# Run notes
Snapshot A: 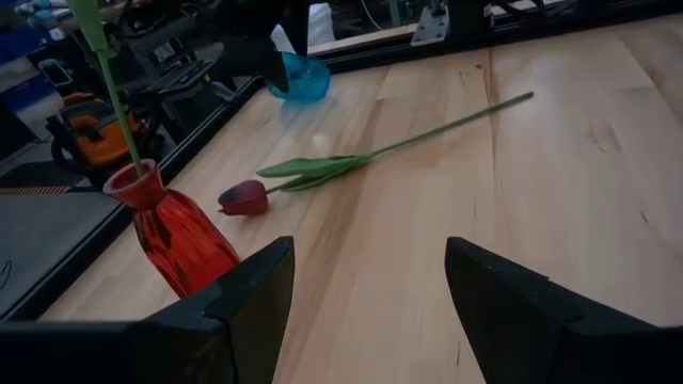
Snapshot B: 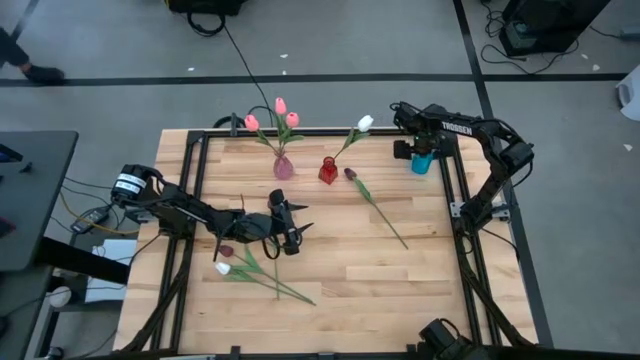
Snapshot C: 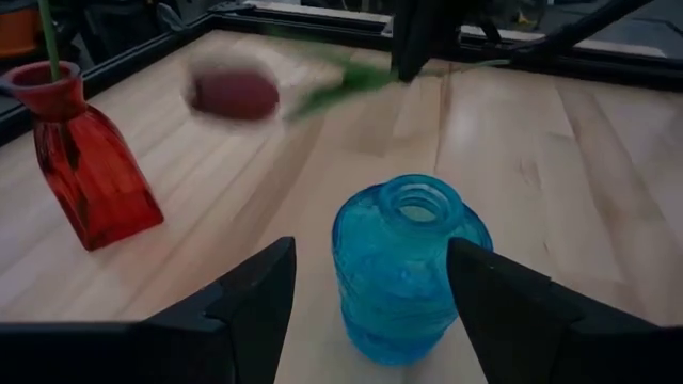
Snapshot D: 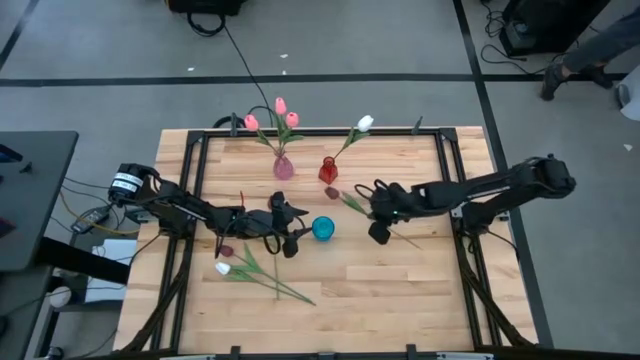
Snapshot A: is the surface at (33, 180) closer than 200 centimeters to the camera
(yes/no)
No.
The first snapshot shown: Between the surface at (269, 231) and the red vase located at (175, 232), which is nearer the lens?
The red vase located at (175, 232).
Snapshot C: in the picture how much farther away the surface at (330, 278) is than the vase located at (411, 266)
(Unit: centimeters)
7.6 centimeters.
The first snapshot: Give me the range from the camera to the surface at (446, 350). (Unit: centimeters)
19.1 centimeters.
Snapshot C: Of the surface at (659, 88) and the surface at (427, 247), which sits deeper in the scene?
The surface at (659, 88).
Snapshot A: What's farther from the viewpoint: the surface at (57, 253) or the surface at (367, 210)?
The surface at (57, 253).
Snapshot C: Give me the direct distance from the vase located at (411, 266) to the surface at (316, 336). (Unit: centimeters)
8.2 centimeters.
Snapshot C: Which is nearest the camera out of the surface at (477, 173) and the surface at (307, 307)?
The surface at (307, 307).
